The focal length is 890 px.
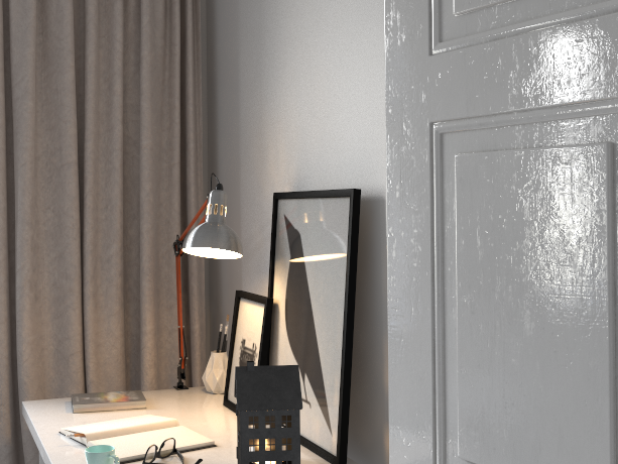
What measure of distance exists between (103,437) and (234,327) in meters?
0.56

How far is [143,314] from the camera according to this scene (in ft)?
9.49

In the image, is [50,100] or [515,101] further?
[50,100]

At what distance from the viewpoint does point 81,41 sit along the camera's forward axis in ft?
9.60

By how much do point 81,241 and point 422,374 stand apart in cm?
169

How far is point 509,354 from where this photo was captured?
4.50ft

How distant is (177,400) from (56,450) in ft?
1.91

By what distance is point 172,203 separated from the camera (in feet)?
9.79

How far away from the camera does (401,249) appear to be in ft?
5.20

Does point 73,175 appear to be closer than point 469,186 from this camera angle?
No

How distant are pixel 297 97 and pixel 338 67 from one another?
259 millimetres

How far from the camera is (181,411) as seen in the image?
8.30 feet

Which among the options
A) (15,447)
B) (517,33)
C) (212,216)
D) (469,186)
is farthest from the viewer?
(15,447)

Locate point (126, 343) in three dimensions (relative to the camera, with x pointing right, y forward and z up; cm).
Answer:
(-61, 298, -37)

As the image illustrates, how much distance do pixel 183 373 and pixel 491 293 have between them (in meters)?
1.62

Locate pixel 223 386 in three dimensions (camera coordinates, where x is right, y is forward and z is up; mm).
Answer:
(-264, 2746, -474)

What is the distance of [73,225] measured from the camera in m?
2.84

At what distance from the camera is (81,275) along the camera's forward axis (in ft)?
9.40

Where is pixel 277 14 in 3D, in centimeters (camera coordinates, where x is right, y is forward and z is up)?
(-9, 252, 62)

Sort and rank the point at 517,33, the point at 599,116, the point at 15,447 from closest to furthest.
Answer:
the point at 599,116
the point at 517,33
the point at 15,447

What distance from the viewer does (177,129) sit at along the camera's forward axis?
2.98 meters

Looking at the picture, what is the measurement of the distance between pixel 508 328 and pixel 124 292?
6.05 ft

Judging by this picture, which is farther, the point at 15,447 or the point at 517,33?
the point at 15,447
